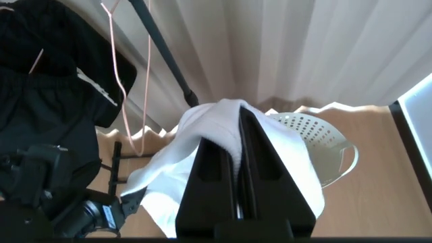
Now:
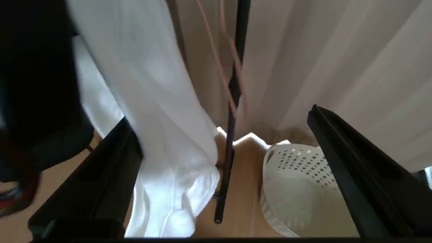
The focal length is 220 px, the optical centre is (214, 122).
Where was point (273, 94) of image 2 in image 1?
[240, 77]
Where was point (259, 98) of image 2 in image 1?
[231, 83]
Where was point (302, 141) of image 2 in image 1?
[283, 106]
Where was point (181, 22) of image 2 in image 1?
[136, 48]
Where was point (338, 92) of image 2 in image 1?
[293, 60]
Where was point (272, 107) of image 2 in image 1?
[244, 87]
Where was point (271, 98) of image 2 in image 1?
[241, 80]
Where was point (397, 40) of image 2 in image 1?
[319, 10]
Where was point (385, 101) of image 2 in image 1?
[335, 56]
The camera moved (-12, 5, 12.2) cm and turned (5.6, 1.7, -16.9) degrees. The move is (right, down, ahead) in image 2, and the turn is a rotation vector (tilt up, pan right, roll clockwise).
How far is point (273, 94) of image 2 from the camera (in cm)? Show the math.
Same point in image 1: (240, 77)
Lens distortion: small
Corrected for the turn = (240, 77) rotated by (-5.6, -1.7, 16.9) degrees = (242, 107)
Parallax in x = 242 - 273 = -31 px
Pixels from centre = 242 - 214 = 28 px
Depth = (focal length * move right - pixels from centre * move ahead) / parallax = (220 * (-12) - 28 * 12.2) / (-31) = (-2640 - 341.6) / (-31) = -2981.6 / (-31) = 96.2 cm
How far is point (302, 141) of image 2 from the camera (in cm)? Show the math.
Same point in image 1: (283, 106)
Lens distortion: small
Corrected for the turn = (283, 106) rotated by (-5.6, -1.7, 16.9) degrees = (275, 147)
Parallax in x = 275 - 302 = -27 px
Pixels from centre = 275 - 214 = 61 px
Depth = (focal length * move right - pixels from centre * move ahead) / parallax = (220 * (-12) - 61 * 12.2) / (-27) = (-2640 - 744.2) / (-27) = -3384.2 / (-27) = 125.3 cm
